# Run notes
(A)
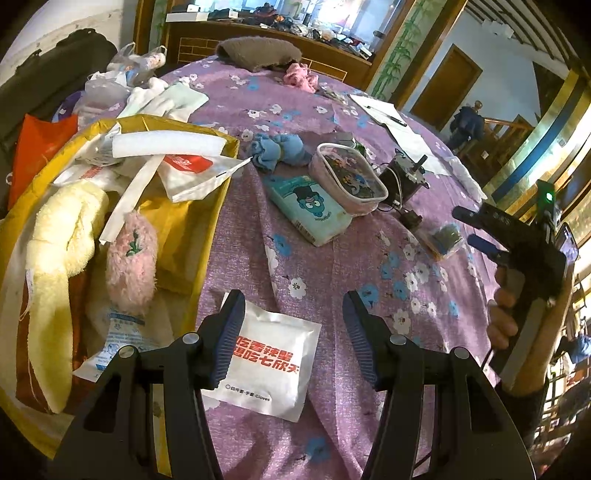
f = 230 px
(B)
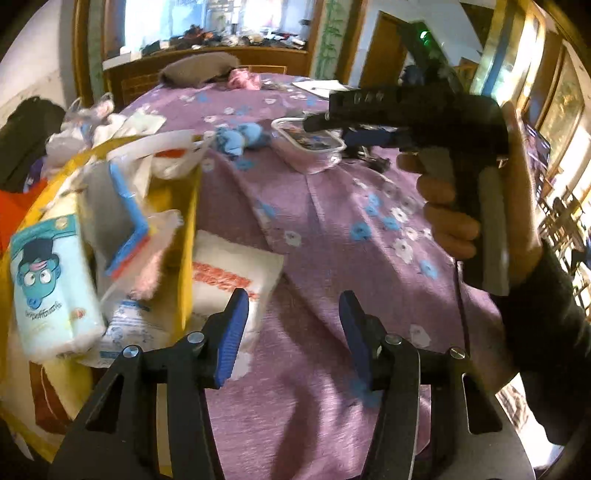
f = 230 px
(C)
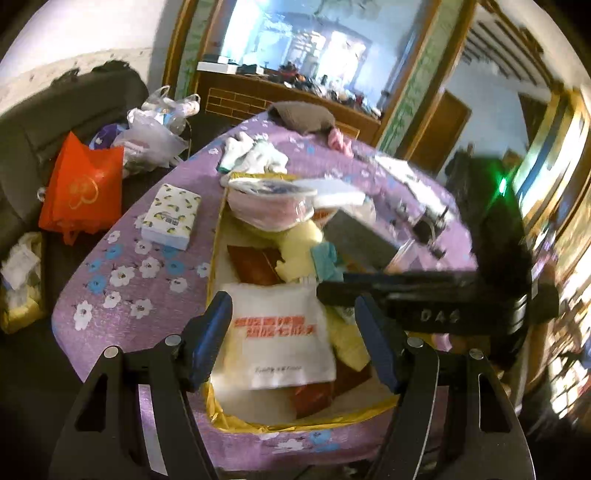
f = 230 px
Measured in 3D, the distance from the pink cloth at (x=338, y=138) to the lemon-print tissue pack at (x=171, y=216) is 55.7 cm.
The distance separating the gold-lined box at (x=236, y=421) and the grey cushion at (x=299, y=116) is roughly 69.5 cm.
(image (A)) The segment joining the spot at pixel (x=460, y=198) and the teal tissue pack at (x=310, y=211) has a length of 44.5 cm.
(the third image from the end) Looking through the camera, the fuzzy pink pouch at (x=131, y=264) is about 9.6 cm away.
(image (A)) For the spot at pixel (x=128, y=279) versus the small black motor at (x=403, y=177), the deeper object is the small black motor at (x=403, y=177).
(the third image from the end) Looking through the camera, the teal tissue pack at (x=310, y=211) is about 21.3 cm away.
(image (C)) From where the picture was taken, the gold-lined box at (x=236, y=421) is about 9.1 cm away.
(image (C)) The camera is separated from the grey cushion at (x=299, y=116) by 60.3 cm.
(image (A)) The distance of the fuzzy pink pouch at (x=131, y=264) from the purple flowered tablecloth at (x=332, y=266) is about 16.3 cm.
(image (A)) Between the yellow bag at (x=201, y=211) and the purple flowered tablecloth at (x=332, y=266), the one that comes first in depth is the yellow bag.
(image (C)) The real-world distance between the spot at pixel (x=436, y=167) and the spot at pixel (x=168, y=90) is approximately 498.9 cm.
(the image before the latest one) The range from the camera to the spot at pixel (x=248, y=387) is 11.3 cm.
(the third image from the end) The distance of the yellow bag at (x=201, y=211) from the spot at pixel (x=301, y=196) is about 10.0 cm.
